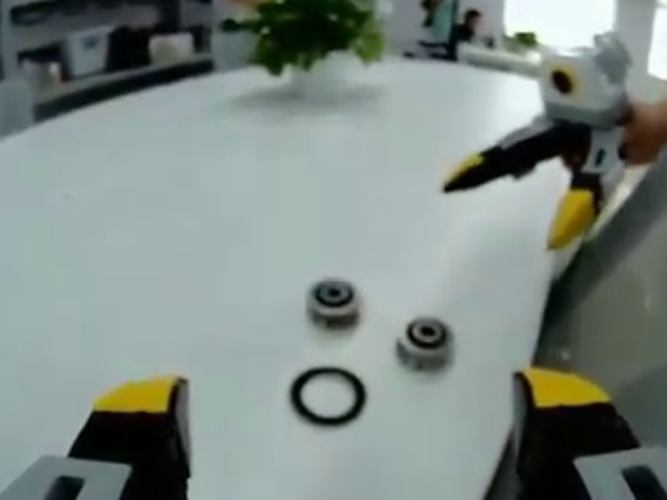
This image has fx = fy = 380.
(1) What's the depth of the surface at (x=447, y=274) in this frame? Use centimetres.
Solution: 34.4 centimetres.
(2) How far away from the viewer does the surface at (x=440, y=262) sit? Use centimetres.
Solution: 36.1 centimetres.
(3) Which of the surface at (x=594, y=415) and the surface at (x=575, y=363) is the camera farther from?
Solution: The surface at (x=575, y=363).
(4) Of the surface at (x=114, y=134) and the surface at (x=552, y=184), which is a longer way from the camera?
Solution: The surface at (x=114, y=134).
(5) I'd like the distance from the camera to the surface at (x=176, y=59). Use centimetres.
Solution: 212.2 centimetres.
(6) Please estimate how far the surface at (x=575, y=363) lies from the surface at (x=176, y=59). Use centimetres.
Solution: 261.0 centimetres.
